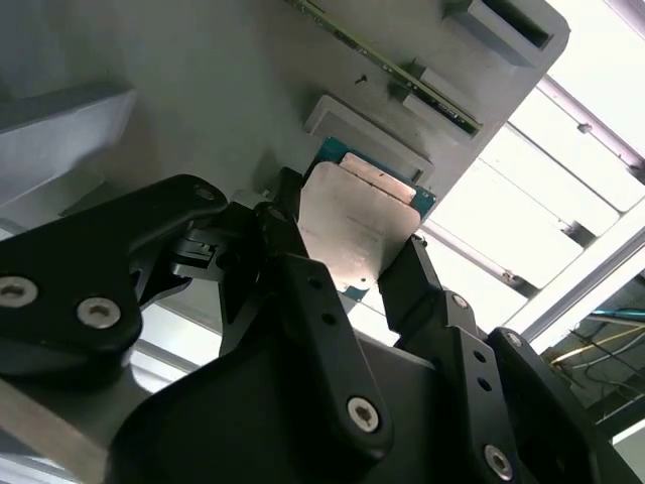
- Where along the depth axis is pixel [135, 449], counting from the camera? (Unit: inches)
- 2.1 in, roughly.
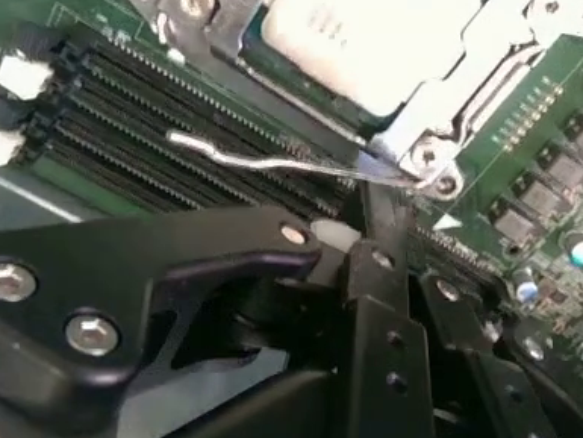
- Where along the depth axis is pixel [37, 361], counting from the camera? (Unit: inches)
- 2.7 in, roughly.
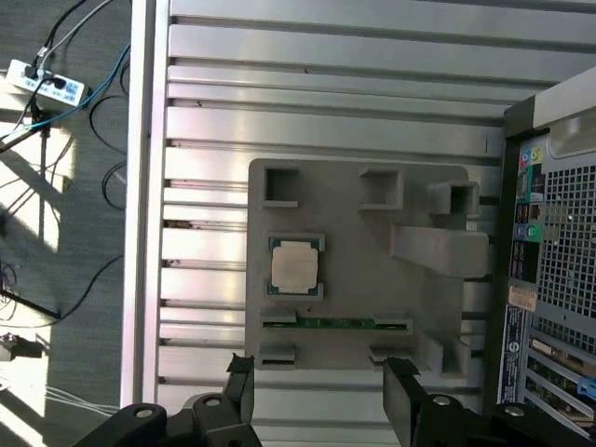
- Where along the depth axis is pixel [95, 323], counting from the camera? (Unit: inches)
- 46.7 in, roughly.
